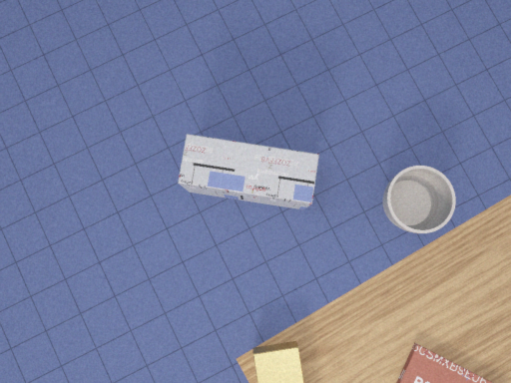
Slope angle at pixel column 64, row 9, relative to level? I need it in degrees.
0

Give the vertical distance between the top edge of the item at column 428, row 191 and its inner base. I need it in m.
0.04

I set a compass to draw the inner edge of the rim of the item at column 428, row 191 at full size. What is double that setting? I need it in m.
0.06

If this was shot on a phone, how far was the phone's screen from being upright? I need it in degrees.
83

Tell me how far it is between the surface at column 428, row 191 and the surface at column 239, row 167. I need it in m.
0.19

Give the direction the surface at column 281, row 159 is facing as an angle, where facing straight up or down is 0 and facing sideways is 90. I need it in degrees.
0

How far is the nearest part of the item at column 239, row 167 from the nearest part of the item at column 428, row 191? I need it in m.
0.07

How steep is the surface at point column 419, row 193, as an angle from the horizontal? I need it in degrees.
0

